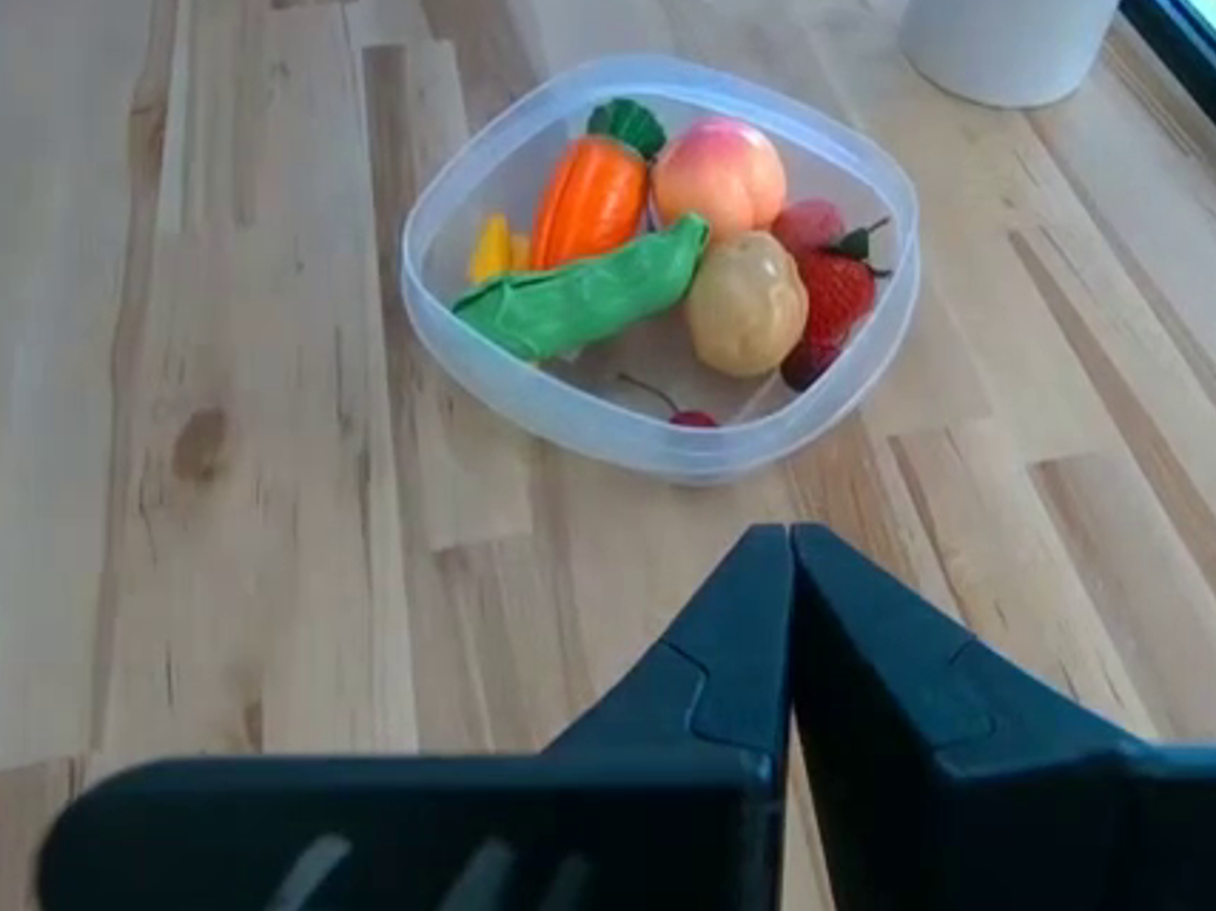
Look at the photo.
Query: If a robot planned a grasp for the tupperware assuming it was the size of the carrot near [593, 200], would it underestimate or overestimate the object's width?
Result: Underestimate.
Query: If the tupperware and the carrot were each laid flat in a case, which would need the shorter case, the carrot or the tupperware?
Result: The carrot.
